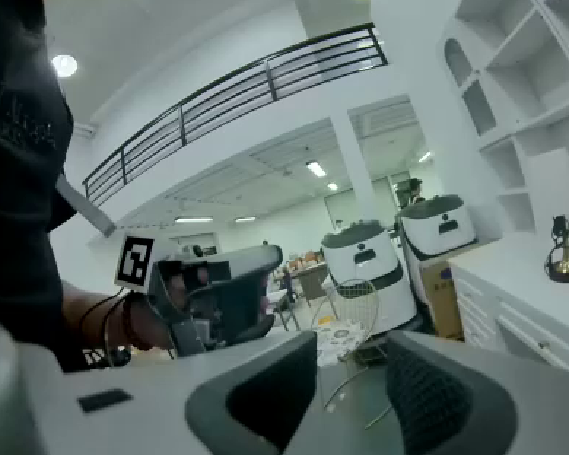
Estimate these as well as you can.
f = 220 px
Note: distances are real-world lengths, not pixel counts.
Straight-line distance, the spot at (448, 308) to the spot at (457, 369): 153.1 cm.
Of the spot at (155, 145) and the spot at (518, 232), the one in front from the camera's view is the spot at (518, 232).
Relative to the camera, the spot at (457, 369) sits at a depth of 5.2 cm.
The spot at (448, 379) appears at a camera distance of 5.2 cm.
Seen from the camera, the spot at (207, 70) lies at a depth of 326.9 cm.
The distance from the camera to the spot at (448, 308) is 112.0 cm.
